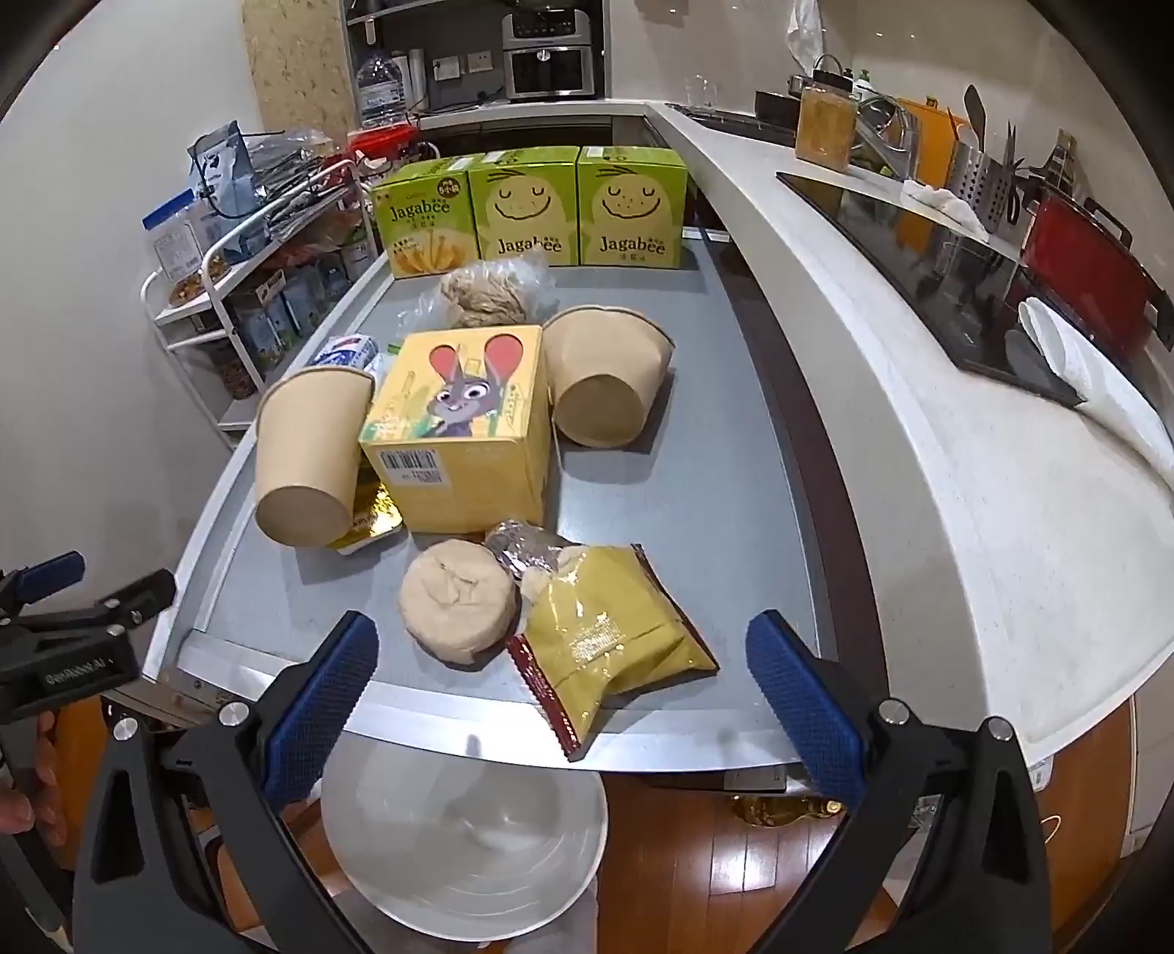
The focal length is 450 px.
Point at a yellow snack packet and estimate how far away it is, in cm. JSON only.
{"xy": [617, 646], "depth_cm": 16.5}
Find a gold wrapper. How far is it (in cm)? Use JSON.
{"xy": [374, 515], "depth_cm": 22.8}
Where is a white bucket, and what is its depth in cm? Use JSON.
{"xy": [468, 858], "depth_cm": 42.6}
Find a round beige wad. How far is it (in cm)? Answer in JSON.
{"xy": [456, 612], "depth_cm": 18.6}
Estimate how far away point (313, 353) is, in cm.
33.1
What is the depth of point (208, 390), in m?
0.625
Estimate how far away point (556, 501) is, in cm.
24.7
